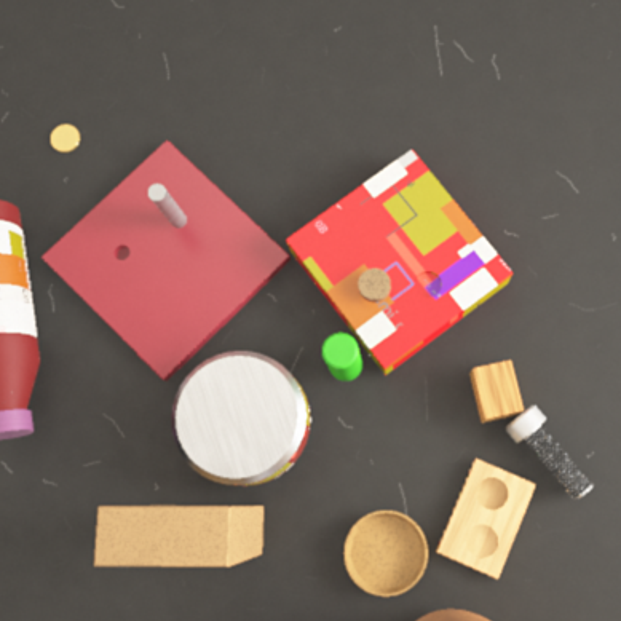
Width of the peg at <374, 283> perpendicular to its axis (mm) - 21 mm
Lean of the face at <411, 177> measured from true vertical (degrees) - 90 deg
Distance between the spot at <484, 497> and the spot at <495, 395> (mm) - 68 mm
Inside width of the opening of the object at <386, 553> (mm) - 50 mm
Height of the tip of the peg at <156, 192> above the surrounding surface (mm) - 50 mm
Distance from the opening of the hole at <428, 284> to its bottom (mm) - 4 mm
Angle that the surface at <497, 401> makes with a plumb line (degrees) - 90 deg
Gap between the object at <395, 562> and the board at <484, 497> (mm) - 7 mm
